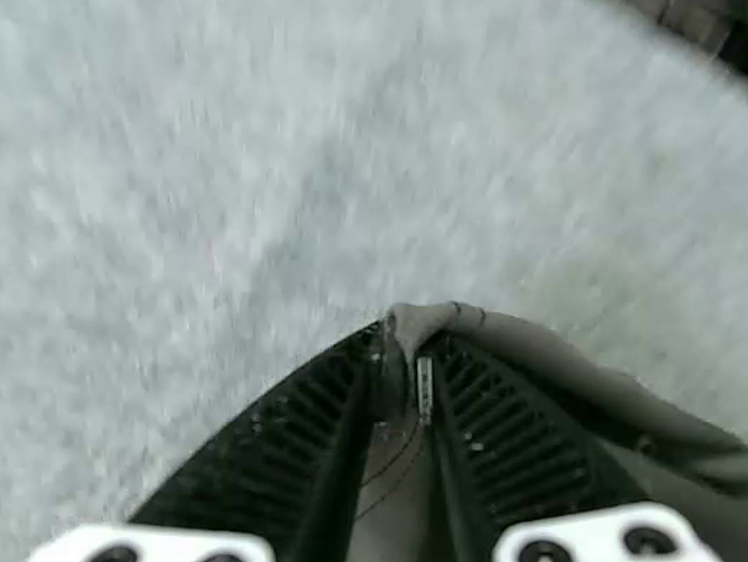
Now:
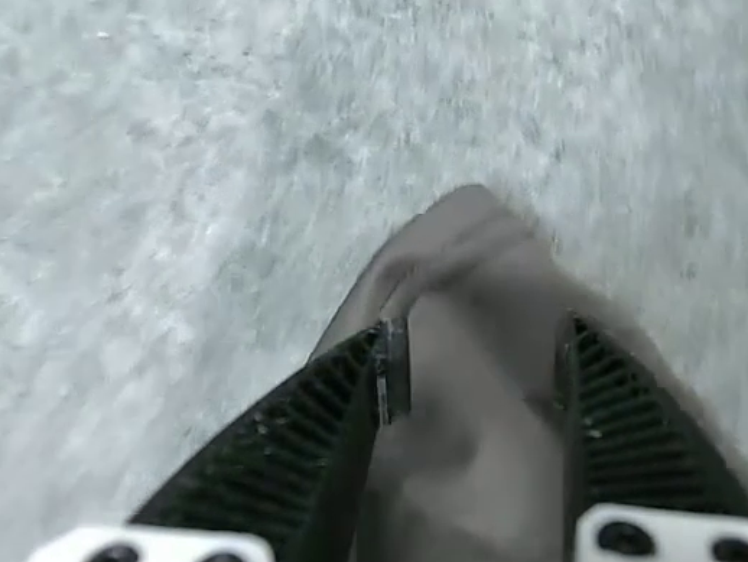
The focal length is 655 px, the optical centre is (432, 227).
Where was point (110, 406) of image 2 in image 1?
[211, 334]
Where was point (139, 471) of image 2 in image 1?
[221, 371]
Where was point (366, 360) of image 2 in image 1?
on the gripper
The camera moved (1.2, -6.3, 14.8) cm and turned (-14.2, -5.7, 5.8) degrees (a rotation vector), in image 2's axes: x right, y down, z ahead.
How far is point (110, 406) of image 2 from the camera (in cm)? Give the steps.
Same point in image 1: (211, 334)
Lens distortion: small
Without the rotation = (211, 334) rotated by (14.2, 5.7, -5.8) degrees = (287, 188)
Parallax in y = 188 − 406 = -218 px
Pixels from centre = 188 − 227 = -39 px
Depth = (focal length × move down − pixels from centre × move ahead) ÷ parallax = (655 × (-6.3) − (-39) × 14.8) ÷ (-218) = (-4126.5 − (-577.2)) ÷ (-218) = -3549.3 ÷ (-218) = 16.3 cm
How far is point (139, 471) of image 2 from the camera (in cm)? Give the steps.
Same point in image 1: (221, 371)
Lens distortion: small
Without the rotation = (221, 371) rotated by (14.2, 5.7, -5.8) degrees = (302, 221)
Parallax in y = 221 − 471 = -250 px
Pixels from centre = 221 − 227 = -6 px
Depth = (focal length × move down − pixels from centre × move ahead) ÷ parallax = (655 × (-6.3) − (-6) × 14.8) ÷ (-250) = (-4126.5 − (-88.8)) ÷ (-250) = -4037.7 ÷ (-250) = 16.2 cm
